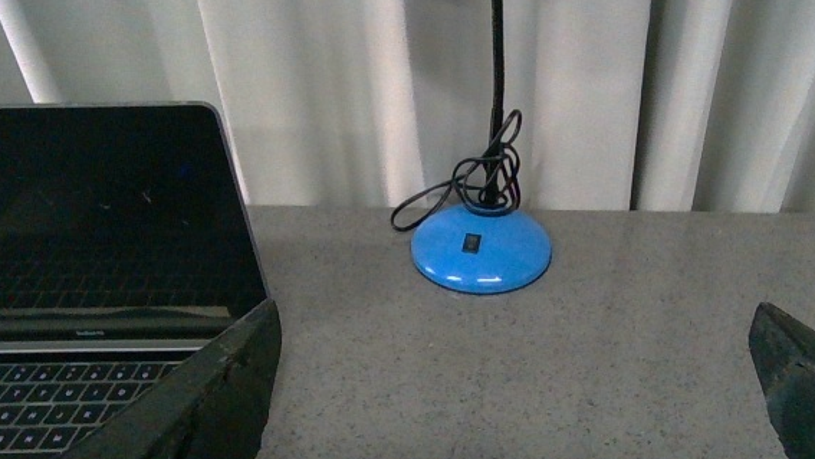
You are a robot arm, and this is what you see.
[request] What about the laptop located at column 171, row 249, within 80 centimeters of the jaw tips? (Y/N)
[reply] Y
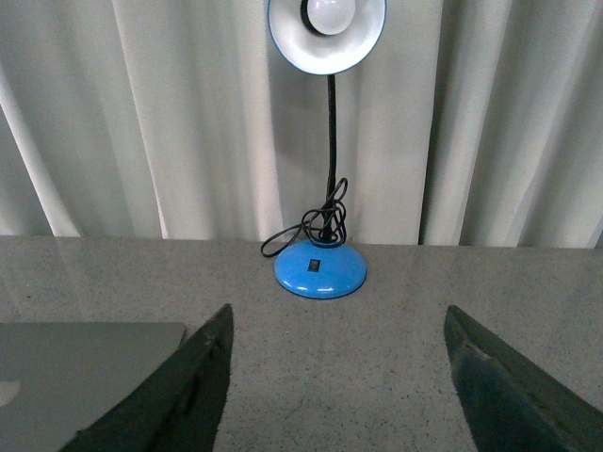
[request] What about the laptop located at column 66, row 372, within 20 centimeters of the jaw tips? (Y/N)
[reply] N
